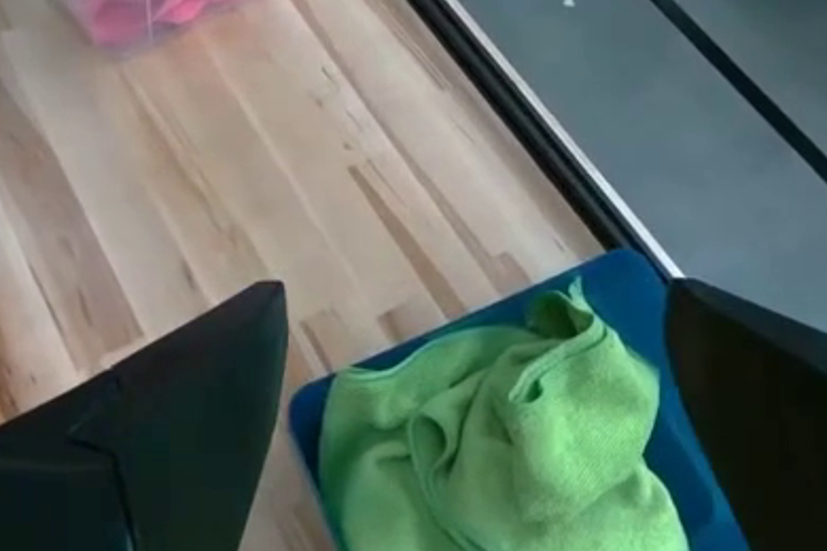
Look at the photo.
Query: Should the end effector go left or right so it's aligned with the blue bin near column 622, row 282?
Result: Pretty sure it's right.
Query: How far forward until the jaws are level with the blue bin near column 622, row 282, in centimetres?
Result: Approx. 30.8 centimetres.
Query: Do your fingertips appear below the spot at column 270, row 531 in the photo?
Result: No.
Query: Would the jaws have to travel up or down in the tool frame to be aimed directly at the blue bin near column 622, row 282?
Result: It's down in the gripper's frame.
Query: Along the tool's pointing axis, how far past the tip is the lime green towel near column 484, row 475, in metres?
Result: The lime green towel near column 484, row 475: 0.185 metres.
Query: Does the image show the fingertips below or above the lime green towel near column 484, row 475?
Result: The fingertips appear above the lime green towel near column 484, row 475 in the image.
